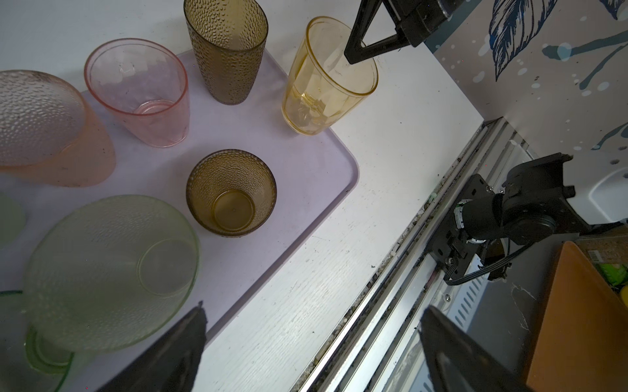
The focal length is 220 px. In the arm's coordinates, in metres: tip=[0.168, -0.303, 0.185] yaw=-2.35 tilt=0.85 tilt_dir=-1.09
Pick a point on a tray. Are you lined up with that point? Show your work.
Tray: at (312, 165)
Spot straight below the gripper: (260, 291)
Offset right in the image ≈ 0.063 m
Offset up in the image ≈ 0.152 m
Image right, in the arm's axes = (cos(yaw), sin(yaw)) = (cos(-2.35), sin(-2.35)) = (-0.703, -0.711)
Image up, in the arm's axes = (-sin(yaw), cos(yaw)) = (0.711, -0.703)
Move = offset right × image right + offset up × image up = 0.063 × (-0.703, -0.711) + 0.152 × (0.711, -0.703) = (0.064, -0.152) m
Goal = tip + move = (0.168, -0.303) + (0.064, -0.152) = (0.232, -0.455) m
Length of the move = √(0.064² + (-0.152)²) = 0.165 m
Lined up (within 0.02 m)? 0.165 ≥ 0.02, so no
